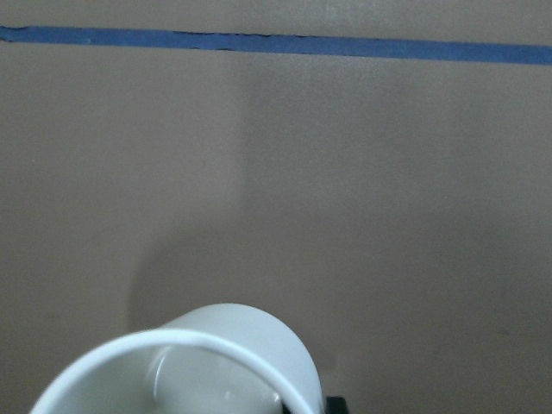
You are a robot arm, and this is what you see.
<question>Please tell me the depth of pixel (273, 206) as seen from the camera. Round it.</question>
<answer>About 20 cm</answer>
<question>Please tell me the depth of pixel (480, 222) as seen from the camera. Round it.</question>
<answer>About 20 cm</answer>
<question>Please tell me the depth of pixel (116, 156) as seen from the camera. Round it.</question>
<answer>About 21 cm</answer>
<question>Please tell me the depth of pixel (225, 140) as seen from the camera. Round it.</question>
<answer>About 21 cm</answer>
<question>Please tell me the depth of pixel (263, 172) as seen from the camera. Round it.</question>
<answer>About 21 cm</answer>
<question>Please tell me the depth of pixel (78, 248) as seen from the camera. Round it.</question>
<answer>About 21 cm</answer>
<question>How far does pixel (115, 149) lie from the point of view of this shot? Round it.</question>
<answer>About 21 cm</answer>
